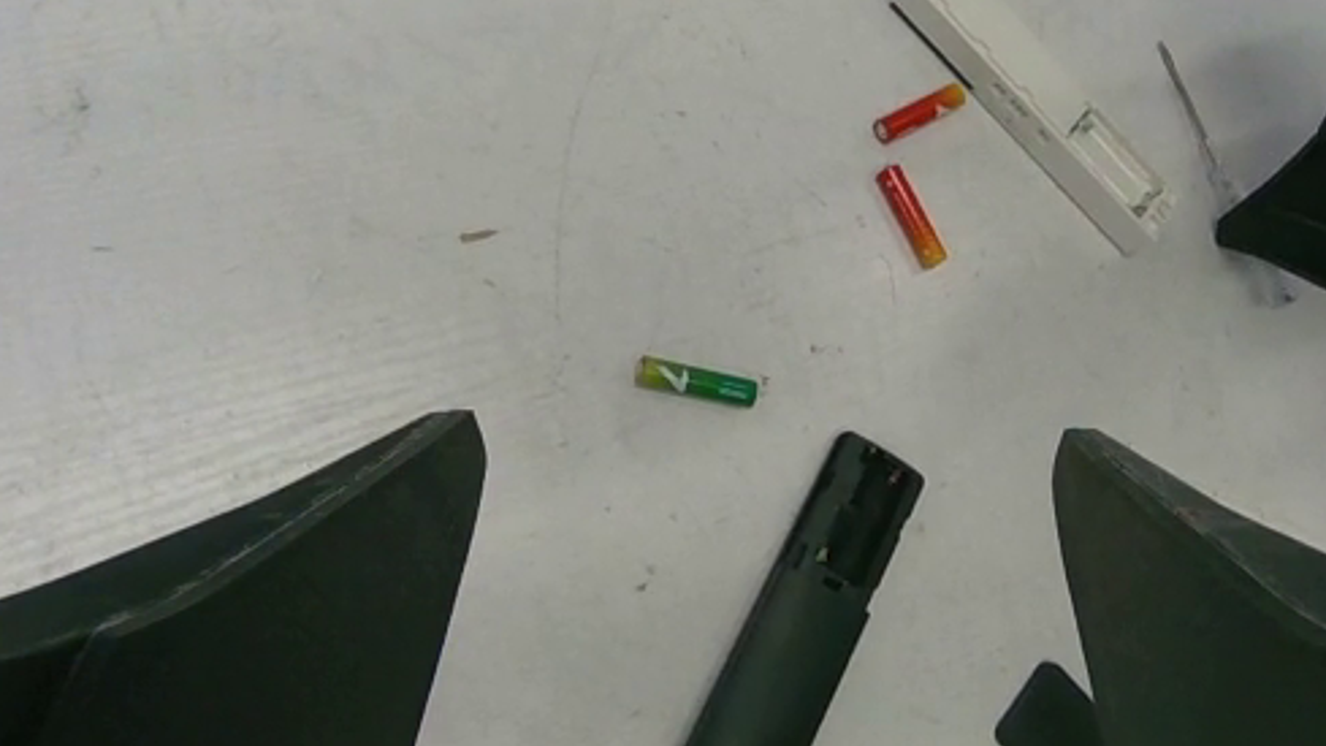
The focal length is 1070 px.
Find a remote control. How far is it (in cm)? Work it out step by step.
Position in the image: (790, 646)
Edge pixels: (741, 627), (842, 673)
Span in pixels = √((842 - 741)² + (673 - 627)²) = 111 px
Actual span ≈ 3.9 cm
Distance = focal length × actual span / span in pixels = 1070 × 3.9 / 111 = 37.6 cm
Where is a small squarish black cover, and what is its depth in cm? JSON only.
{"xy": [1050, 741], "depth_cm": 40.0}
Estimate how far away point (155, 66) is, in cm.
33.7
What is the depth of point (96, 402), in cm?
31.1
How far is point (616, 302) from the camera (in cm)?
37.8
